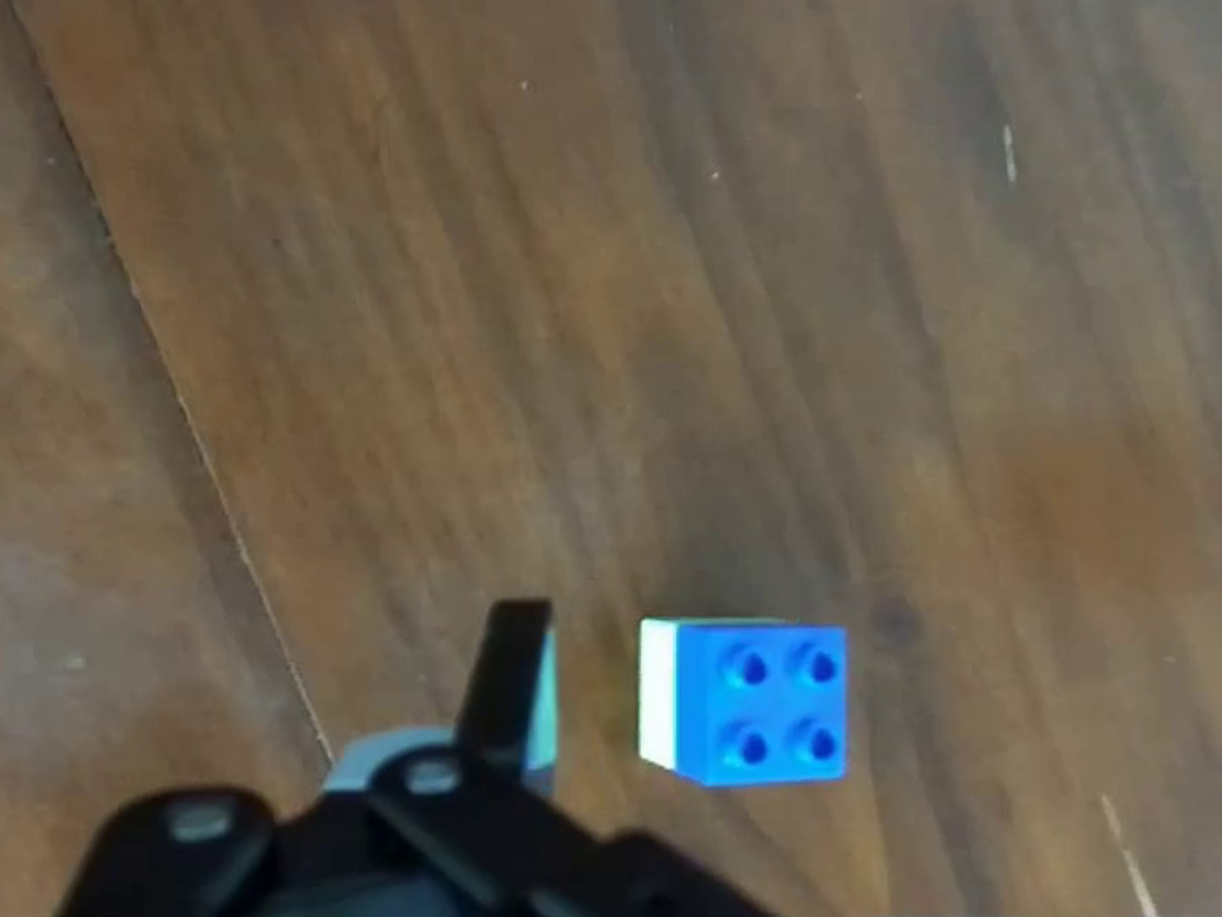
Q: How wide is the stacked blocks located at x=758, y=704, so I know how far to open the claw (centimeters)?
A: 3.4
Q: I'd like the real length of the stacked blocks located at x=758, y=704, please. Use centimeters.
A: 4.7
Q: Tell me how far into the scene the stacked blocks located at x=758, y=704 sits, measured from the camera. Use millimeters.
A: 263
